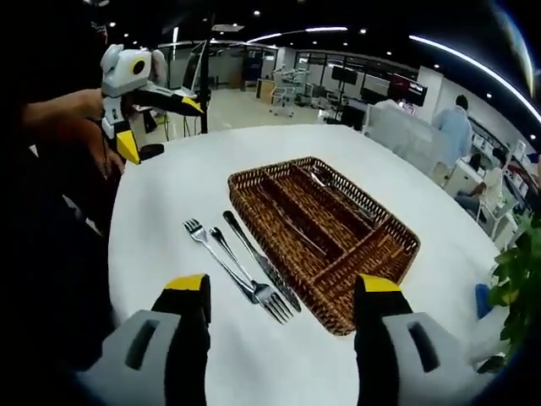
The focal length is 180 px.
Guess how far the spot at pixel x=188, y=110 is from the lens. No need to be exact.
24 cm
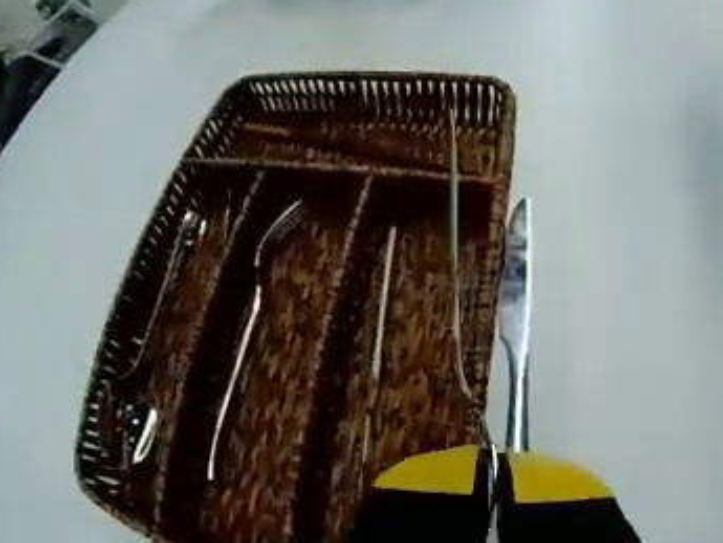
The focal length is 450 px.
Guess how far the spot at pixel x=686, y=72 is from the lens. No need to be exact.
32 cm
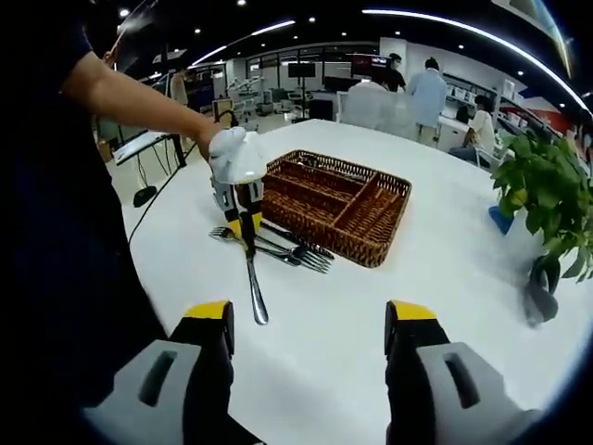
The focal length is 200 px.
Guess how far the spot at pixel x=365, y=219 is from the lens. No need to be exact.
39 cm
